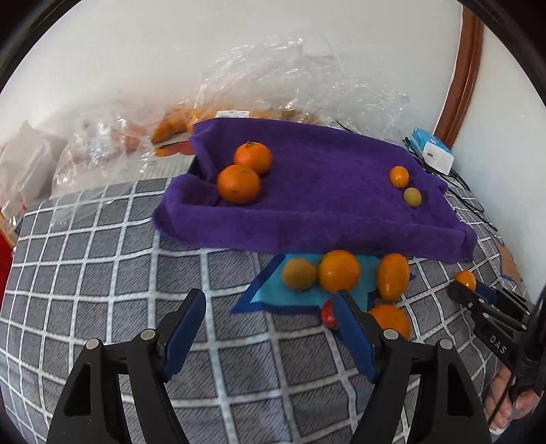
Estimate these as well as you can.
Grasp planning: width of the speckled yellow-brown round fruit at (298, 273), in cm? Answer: 2.6 centimetres
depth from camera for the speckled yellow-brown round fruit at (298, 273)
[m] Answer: 0.146 metres
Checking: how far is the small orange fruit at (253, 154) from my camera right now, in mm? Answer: 211 millimetres
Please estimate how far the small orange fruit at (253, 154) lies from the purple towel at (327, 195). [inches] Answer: 3.6 inches
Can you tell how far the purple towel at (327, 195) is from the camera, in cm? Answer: 22.6 centimetres
